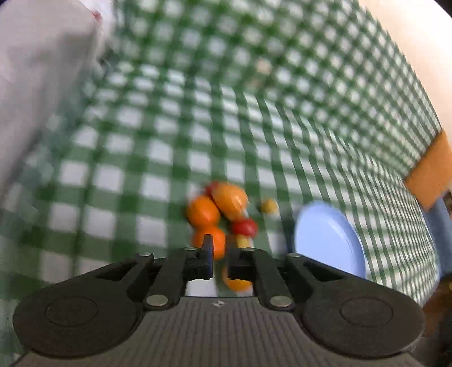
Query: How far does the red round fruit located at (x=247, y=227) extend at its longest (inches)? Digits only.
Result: 1.4
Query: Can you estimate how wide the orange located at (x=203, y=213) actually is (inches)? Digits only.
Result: 1.5
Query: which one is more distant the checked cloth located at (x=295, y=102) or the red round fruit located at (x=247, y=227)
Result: checked cloth
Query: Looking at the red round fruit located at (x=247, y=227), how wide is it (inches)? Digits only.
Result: 0.9
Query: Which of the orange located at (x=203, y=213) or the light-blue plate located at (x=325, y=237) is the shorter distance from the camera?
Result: orange
